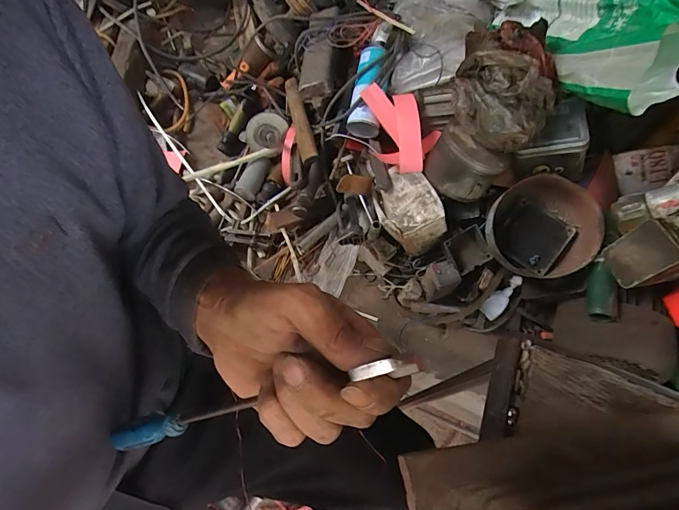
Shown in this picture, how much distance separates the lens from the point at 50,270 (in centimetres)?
22.2

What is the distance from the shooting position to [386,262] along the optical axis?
0.78m

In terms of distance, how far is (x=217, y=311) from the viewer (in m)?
0.26

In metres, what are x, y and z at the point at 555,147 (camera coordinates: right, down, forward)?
(0.368, -0.183, 0.644)

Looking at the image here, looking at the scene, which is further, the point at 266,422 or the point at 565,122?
the point at 565,122

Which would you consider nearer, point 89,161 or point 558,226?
point 89,161

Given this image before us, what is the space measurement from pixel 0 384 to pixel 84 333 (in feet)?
0.19

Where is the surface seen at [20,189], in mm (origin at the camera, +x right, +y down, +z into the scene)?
(-169, -35, 196)

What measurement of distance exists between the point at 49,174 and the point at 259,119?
2.225ft

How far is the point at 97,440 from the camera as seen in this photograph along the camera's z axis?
0.998 ft

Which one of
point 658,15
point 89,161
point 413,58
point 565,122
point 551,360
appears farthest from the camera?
point 413,58

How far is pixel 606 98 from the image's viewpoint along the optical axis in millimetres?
508

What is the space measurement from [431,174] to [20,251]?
64.1cm

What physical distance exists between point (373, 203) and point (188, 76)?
0.72 m

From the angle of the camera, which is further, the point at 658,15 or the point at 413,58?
the point at 413,58

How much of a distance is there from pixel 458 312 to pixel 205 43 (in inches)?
45.64

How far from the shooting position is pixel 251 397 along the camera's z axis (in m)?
0.24

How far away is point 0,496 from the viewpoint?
0.770 feet

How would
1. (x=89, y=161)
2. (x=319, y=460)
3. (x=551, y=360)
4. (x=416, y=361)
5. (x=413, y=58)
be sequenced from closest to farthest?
(x=416, y=361)
(x=89, y=161)
(x=551, y=360)
(x=319, y=460)
(x=413, y=58)

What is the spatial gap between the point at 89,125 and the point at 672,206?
78.5 centimetres

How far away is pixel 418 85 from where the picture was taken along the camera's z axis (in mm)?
752

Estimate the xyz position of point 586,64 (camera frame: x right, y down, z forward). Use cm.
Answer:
(35.5, -27.4, 54.5)

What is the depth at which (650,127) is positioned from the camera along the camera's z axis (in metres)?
0.69
